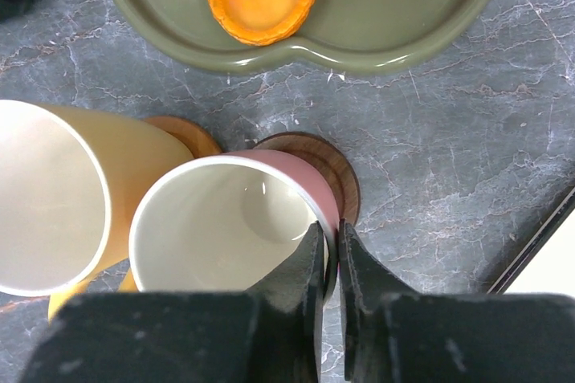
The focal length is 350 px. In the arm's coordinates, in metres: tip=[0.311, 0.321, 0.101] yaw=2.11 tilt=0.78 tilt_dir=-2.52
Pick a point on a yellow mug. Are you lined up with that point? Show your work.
Yellow mug: pixel (124, 153)
Spot straight below the gripper: (344, 203)
Error right in the image ≈ -0.092 m
Error up in the image ≈ 0.033 m
Image right, in the arm's axes = (cos(yaw), sin(yaw)) = (cos(2.11), sin(2.11)) = (-0.513, 0.858)
Image up, in the arm's axes = (-sin(yaw), cos(yaw)) = (-0.858, -0.513)
Move = error right · image right + error up · image up = -0.092 · (-0.513, 0.858) + 0.033 · (-0.858, -0.513) = (0.019, -0.096) m
New position = tip + move = (0.311, 0.321) + (0.019, -0.096) = (0.330, 0.225) m
Length of the move = √(0.019² + (-0.096)²) = 0.098 m
Lined up (within 0.02 m)? 0.098 ≥ 0.02, so no
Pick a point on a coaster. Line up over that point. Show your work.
Coaster: pixel (308, 146)
Spot straight below the gripper: (344, 203)
Error right in the image ≈ -0.024 m
Error up in the image ≈ 0.038 m
Image right, in the arm's axes = (cos(yaw), sin(yaw)) = (cos(2.11), sin(2.11)) = (-0.513, 0.858)
Image up, in the arm's axes = (-sin(yaw), cos(yaw)) = (-0.858, -0.513)
Move = error right · image right + error up · image up = -0.024 · (-0.513, 0.858) + 0.038 · (-0.858, -0.513) = (-0.020, -0.040) m
New position = tip + move = (0.311, 0.321) + (-0.020, -0.040) = (0.291, 0.281) m
Length of the move = √((-0.020)² + (-0.040)²) = 0.045 m
Lined up to begin with (within 0.02 m)? 0.045 ≥ 0.02, so no
